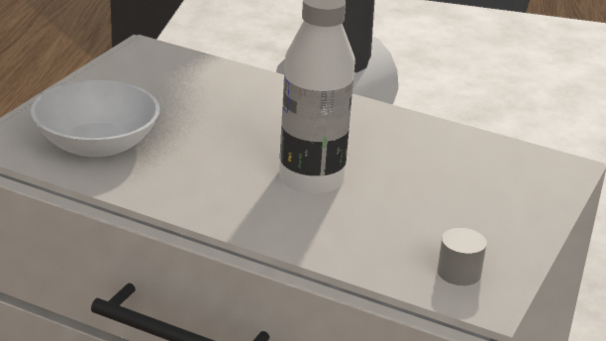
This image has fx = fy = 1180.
Operator: Measure the straight-line distance from the cylinder at (461, 256) to the bowl at (95, 116). Answer in a sentence.
Robot: The actual distance between the cylinder at (461, 256) and the bowl at (95, 116) is close to 334 millimeters.
Operator: Find the real distance, not the image one, between the point at (594, 333) and the bottle at (317, 98). Answer in a sentence.
Robot: The straight-line distance between the point at (594, 333) and the bottle at (317, 98) is 602 millimeters.
Operator: Say the depth of the bowl at (95, 116). Tell me briefly.
Robot: The depth of the bowl at (95, 116) is 944 millimeters.
Operator: Along the camera's optical axis, how much farther is the point at (480, 23) than the cylinder at (461, 256)? Answer in a sentence.
Robot: The depth of the point at (480, 23) exceeds that of the cylinder at (461, 256) by 1243 millimeters.
Operator: I want to know how far the bottle at (317, 98) is from the camera. Tell me briefly.
Robot: The depth at the bottle at (317, 98) is 836 millimeters.
Operator: Please tell me whether the point at (276, 285) or the point at (594, 333) is farther from the camera. Answer in a sentence.
Robot: Between the point at (276, 285) and the point at (594, 333), the one lying at greater depth is the point at (594, 333).
Operator: Work out how far the point at (173, 303) is from the camera's viewpoint. Answer in a sentence.
Robot: Measured from the camera, the point at (173, 303) is 849 millimeters away.
